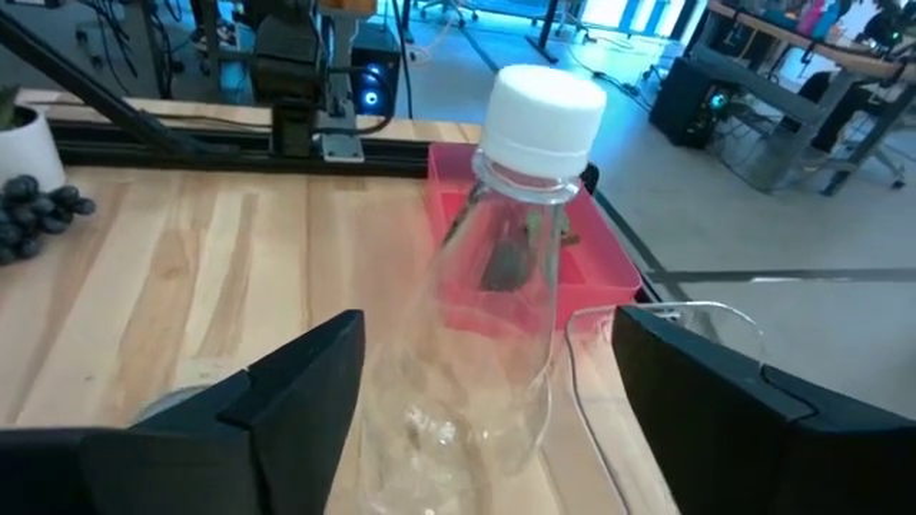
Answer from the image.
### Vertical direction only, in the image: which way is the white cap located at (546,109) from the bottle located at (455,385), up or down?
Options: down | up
up

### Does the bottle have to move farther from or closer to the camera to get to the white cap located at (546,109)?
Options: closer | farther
closer

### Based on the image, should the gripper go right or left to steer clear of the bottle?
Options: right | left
right

